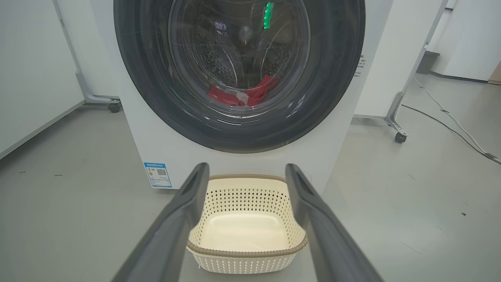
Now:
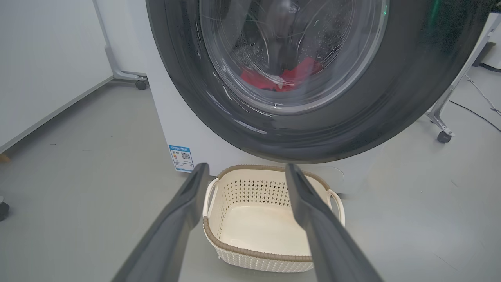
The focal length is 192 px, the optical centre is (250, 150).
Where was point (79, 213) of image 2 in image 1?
[53, 240]
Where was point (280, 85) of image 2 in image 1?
[247, 100]
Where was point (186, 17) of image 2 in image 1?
[157, 44]
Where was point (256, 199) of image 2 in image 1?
[235, 208]
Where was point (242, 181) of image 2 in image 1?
[218, 191]
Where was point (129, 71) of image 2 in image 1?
[101, 94]
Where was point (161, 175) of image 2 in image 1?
[139, 194]
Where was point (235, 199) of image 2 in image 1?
[212, 210]
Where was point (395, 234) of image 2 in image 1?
[364, 227]
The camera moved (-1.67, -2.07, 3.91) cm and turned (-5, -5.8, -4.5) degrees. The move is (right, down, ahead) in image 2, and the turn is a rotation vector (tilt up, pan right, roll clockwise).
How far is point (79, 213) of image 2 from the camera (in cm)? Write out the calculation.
Match in image 1: (53, 240)
Lens distortion: too large to triangulate
Depth by eye ≈ 53.5 cm
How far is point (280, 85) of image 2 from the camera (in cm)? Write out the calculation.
Match in image 1: (247, 100)
Lens distortion: small
Corrected for the turn = (247, 100) rotated by (5, 5.8, 4.5) degrees = (271, 82)
Disparity in x = 271 − 280 = -9 px, too small to triangulate
Depth by eye ≈ 46.6 cm
